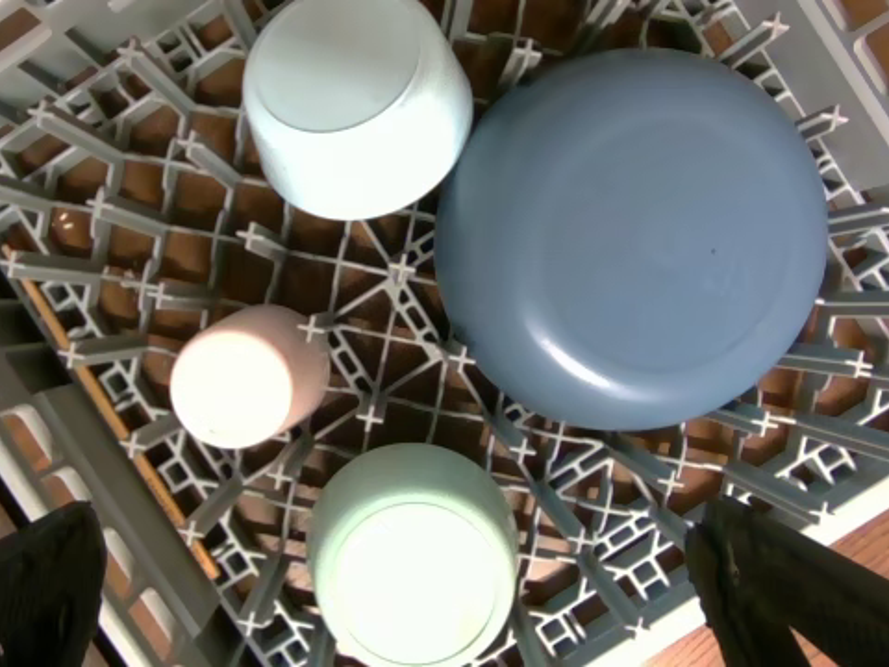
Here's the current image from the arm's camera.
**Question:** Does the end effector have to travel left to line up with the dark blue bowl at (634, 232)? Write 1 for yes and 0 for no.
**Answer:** 0

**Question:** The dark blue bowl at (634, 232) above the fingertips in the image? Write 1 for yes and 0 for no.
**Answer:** 1

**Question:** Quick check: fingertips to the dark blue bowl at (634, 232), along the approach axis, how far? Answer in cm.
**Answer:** 20 centimeters

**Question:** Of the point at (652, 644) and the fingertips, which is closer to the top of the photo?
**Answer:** the fingertips

